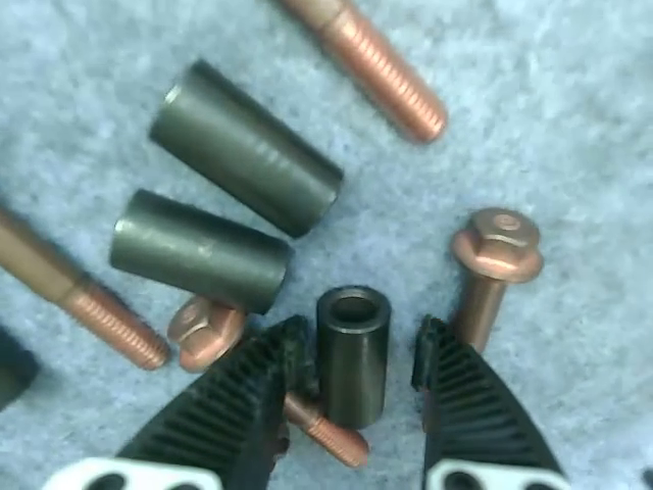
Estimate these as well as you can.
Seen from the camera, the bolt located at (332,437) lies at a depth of 13.0 centimeters.
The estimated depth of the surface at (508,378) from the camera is 13.4 centimeters.
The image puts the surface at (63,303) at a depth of 10.4 centimeters.
